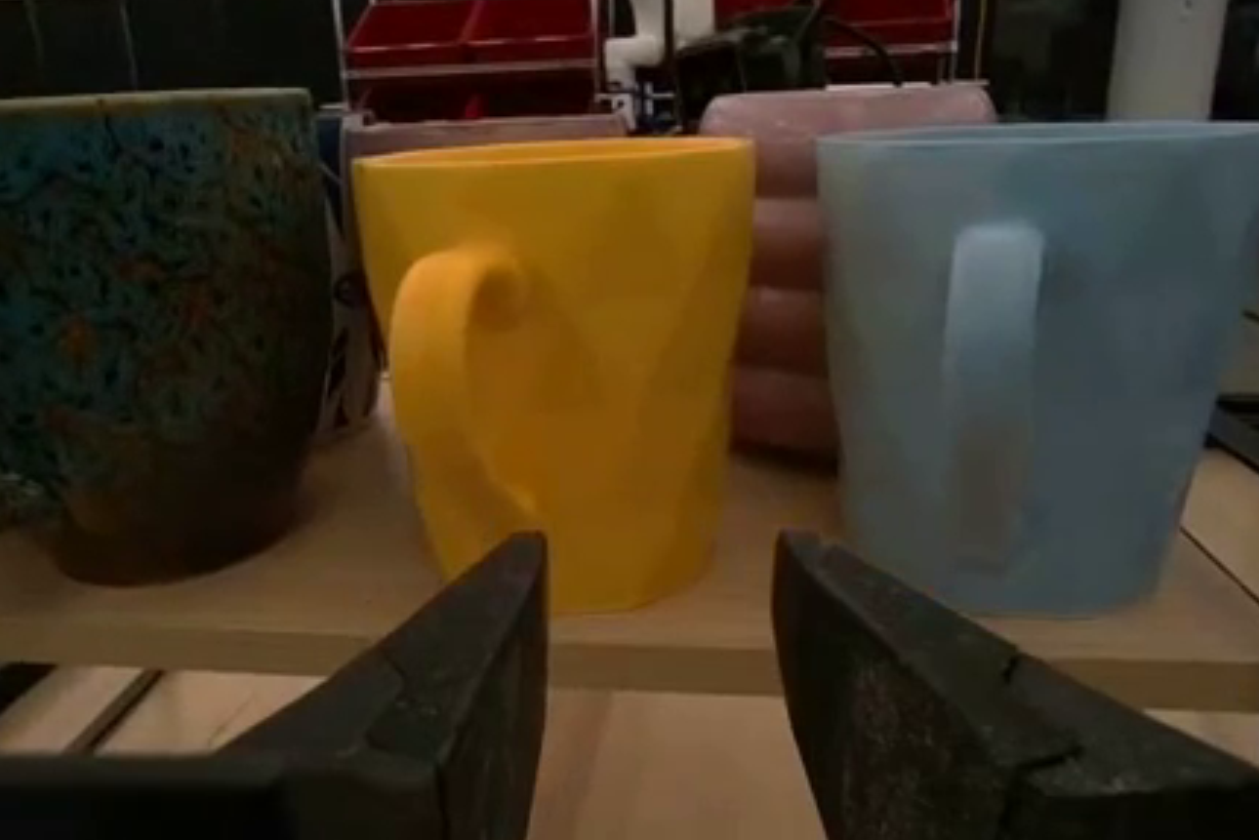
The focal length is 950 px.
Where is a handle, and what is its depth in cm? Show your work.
Position in the image: (988, 349)
Opposite edges: (943, 392), (1028, 397)
Size in the image = √((1028 - 943)² + (397 - 392)²) = 85 px
Physical size ≈ 1.4 cm
Depth = focal length · physical size / size in the image = 950 · 1.4 / 85 = 15.6 cm
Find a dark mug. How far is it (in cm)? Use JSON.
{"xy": [98, 223], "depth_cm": 19.3}
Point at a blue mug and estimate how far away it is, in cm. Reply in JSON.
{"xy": [1040, 244], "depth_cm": 16.1}
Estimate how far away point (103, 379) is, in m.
0.20
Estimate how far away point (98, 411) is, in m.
0.21
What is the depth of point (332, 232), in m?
0.26
